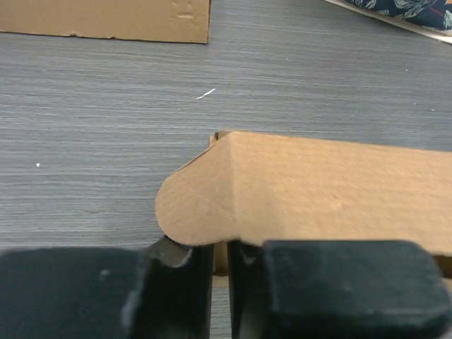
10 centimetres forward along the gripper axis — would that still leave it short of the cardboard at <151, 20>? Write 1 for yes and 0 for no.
1
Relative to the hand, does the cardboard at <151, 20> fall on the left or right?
left
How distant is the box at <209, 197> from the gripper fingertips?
7.3 centimetres
